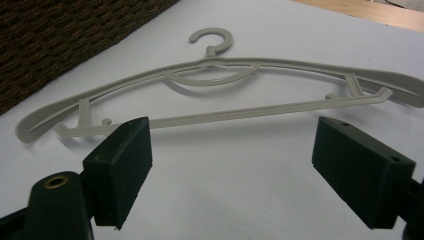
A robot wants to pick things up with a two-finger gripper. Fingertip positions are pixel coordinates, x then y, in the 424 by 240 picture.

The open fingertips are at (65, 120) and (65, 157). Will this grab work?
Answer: Yes

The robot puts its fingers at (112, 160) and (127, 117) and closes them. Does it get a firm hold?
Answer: No

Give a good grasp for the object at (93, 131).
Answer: [[75, 155], [88, 123]]

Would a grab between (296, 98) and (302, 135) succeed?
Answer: Yes

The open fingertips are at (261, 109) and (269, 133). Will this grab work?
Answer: Yes

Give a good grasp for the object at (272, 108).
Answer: [[279, 103], [292, 132]]

